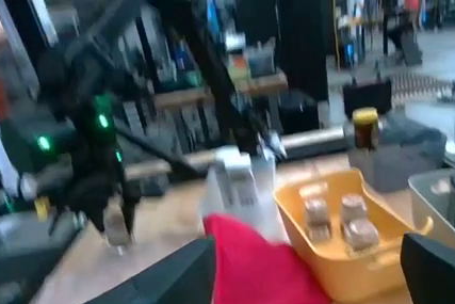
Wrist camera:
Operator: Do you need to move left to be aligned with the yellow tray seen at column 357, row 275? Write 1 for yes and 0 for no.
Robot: 0
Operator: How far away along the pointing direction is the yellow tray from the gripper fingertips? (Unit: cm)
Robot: 22.4 cm
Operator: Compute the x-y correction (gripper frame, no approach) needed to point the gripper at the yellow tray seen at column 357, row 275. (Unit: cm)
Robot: right: 7.9 cm, then down: 16.2 cm
